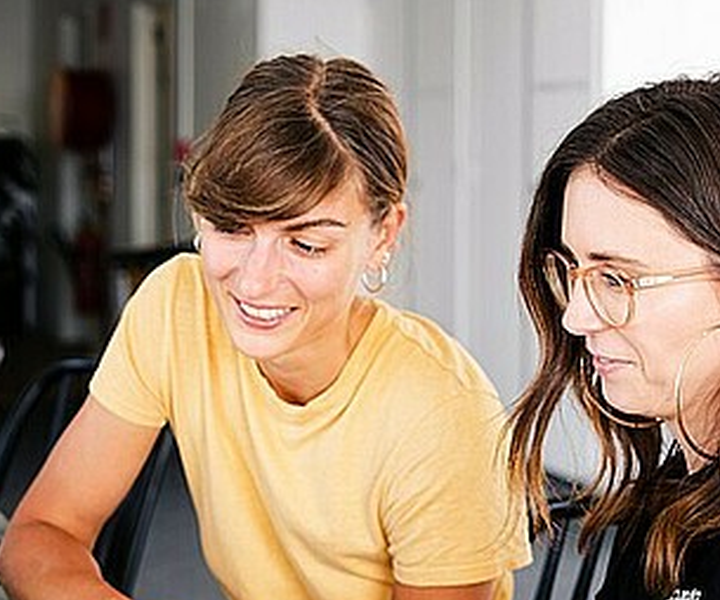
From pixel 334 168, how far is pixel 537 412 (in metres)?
0.42

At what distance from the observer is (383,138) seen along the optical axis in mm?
2119

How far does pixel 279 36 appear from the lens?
8.49 metres

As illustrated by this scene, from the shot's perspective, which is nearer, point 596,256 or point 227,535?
point 596,256

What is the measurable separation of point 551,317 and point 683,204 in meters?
0.25

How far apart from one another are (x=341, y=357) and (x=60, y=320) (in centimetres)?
1088

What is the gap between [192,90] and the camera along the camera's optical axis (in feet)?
31.7

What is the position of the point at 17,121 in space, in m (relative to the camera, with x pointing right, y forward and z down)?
(-2.35, 13.36, -1.22)

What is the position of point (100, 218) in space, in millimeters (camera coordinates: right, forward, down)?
(-1600, 12047, -501)

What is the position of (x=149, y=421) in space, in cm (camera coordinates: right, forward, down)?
(-26, 239, 15)

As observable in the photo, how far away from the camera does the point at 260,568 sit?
2.27 m

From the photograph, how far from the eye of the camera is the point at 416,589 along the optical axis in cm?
210

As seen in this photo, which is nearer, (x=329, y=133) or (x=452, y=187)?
(x=329, y=133)

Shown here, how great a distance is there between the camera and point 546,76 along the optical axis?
274 inches

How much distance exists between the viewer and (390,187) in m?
2.14

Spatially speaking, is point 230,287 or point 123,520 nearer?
point 230,287

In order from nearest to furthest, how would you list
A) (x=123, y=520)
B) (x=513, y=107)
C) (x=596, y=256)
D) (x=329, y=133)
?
1. (x=596, y=256)
2. (x=329, y=133)
3. (x=123, y=520)
4. (x=513, y=107)

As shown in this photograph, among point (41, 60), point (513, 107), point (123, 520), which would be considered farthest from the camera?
point (41, 60)

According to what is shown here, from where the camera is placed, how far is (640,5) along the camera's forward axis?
658 cm

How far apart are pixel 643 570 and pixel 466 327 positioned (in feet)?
19.7

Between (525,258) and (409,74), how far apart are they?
645 cm

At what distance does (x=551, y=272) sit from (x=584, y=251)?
129mm

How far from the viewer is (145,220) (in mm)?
11084
